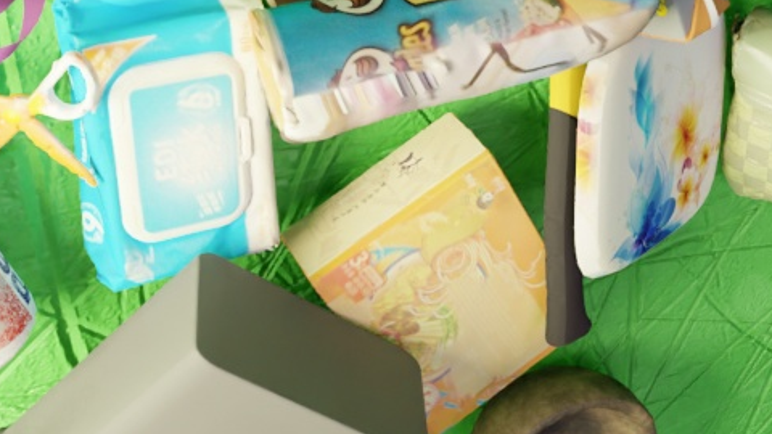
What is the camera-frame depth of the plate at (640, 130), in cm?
103.9
